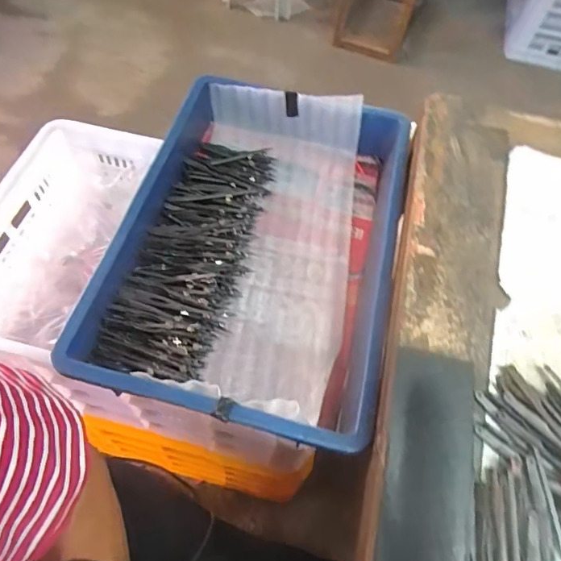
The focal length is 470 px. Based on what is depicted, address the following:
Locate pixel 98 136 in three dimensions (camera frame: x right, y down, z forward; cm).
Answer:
(-26.5, -20.9, 65.4)

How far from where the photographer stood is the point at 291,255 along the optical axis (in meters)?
0.566

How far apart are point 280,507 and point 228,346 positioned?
55.6cm

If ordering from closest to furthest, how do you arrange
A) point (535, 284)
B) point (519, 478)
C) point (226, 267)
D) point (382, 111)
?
1. point (519, 478)
2. point (535, 284)
3. point (226, 267)
4. point (382, 111)

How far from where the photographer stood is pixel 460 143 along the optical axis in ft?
1.718

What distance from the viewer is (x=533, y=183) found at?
0.501 m

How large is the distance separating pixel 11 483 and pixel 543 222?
49.2 centimetres

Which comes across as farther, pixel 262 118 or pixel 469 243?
pixel 262 118

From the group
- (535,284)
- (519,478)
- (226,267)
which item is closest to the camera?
(519,478)

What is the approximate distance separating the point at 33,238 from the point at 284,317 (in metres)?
0.372

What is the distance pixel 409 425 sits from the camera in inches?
14.03

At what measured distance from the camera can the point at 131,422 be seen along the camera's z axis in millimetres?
677

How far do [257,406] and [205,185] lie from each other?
29.4 centimetres

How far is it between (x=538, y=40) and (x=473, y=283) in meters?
1.553

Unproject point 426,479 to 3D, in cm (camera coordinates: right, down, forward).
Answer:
(9.9, 13.7, 33.4)

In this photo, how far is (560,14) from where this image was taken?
1.470 meters

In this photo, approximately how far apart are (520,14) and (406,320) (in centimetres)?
159.3

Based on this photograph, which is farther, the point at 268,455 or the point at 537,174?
the point at 268,455

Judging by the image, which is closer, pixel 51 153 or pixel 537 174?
pixel 537 174

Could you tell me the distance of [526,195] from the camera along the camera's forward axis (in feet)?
1.612

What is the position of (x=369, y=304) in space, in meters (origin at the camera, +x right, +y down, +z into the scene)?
(0.093, 0.025, 0.504)

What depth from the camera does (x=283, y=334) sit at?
512 millimetres

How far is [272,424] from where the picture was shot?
1.301 feet
